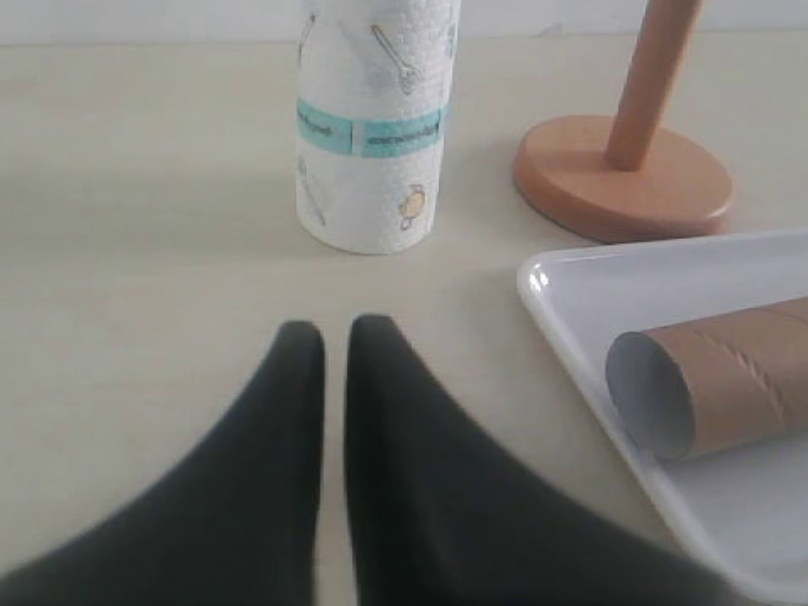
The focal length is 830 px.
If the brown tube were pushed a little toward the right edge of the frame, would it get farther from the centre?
yes

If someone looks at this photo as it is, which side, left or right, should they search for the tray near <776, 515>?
right

